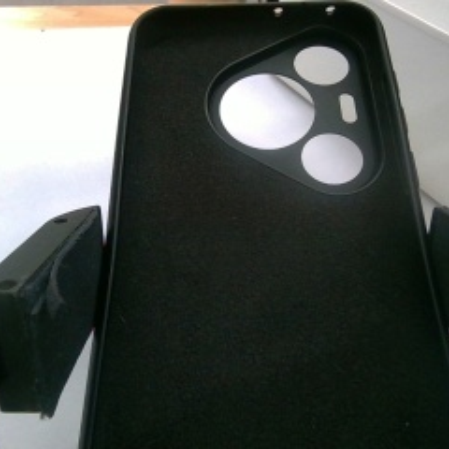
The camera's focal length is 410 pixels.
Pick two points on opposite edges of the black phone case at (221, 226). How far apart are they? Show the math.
Real size ≈ 7.0 cm
Edges: (109, 226), (423, 226)
Size in pixels = 423 − 109 = 314 px
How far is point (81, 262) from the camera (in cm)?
7.8
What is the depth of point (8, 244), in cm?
18.6
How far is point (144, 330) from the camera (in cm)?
8.2
